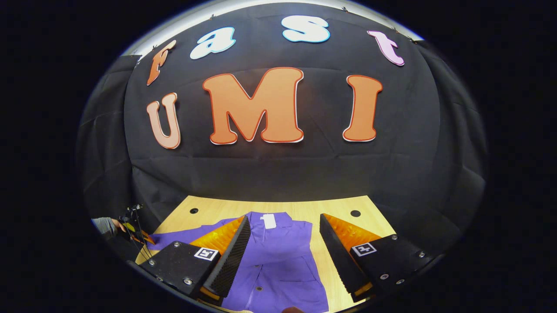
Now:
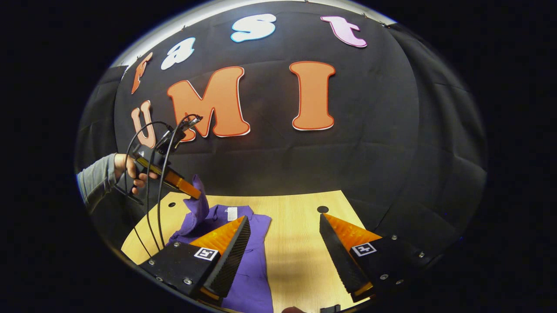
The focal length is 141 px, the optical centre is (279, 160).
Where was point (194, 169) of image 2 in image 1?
[227, 174]
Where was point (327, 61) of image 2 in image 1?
[376, 76]
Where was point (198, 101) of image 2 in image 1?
[246, 100]
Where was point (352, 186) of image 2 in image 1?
[380, 193]
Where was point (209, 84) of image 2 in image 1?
[261, 82]
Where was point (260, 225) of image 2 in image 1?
[303, 232]
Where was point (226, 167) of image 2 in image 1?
[266, 173]
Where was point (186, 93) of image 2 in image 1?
[229, 89]
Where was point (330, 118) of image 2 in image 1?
[374, 131]
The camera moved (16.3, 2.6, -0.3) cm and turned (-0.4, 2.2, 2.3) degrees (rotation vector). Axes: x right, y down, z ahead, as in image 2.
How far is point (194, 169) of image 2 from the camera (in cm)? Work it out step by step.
Same point in image 1: (227, 174)
Lens distortion: too large to triangulate
Depth: about 60.7 cm
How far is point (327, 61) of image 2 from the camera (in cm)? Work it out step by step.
Same point in image 1: (376, 76)
Lens distortion: too large to triangulate
Depth: about 34.5 cm
